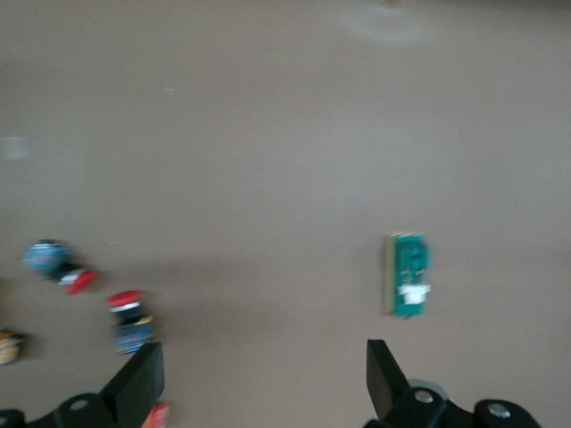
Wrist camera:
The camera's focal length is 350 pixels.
Measure how far the surface at (95, 159) and the surface at (468, 348) are from each other.
Answer: 0.630 meters.
Measure how far the surface at (509, 210) and the surface at (13, 262) are from each other.
Answer: 0.734 meters.
Measure how far the surface at (98, 113) and the surface at (47, 159) are from each other.
Answer: 0.091 meters.
